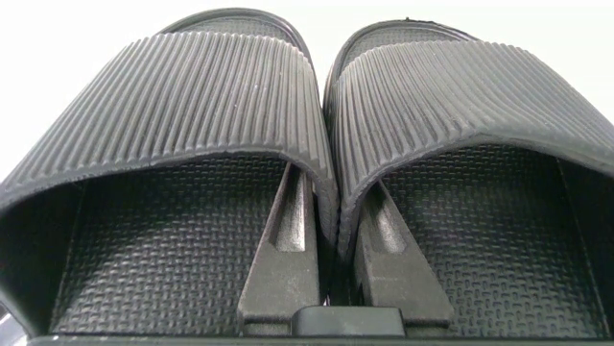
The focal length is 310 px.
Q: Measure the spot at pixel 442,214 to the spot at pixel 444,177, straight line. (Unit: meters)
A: 0.015 m
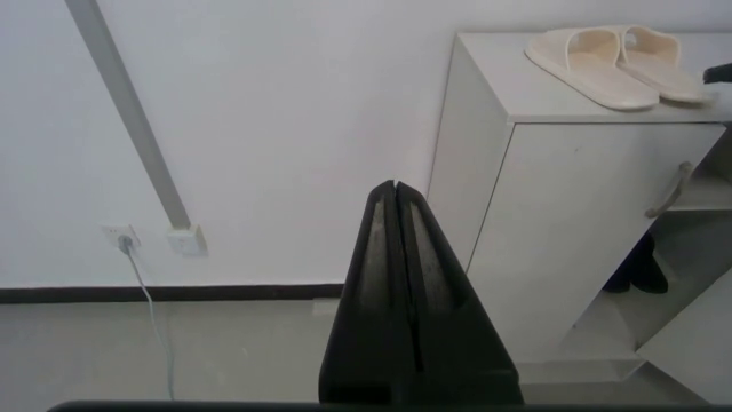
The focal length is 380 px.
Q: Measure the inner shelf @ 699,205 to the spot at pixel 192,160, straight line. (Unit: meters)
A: 0.866 m
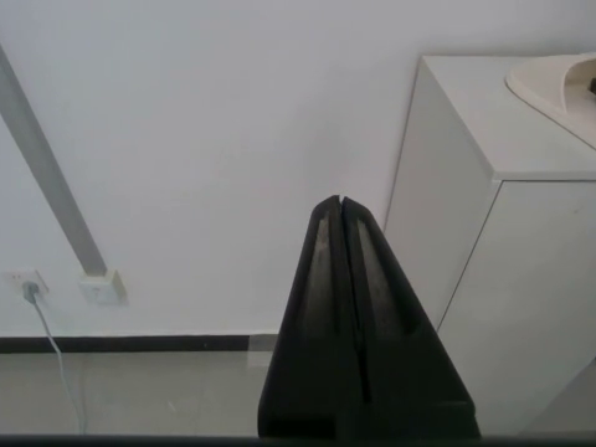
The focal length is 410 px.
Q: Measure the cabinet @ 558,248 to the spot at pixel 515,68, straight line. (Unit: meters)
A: 0.198 m
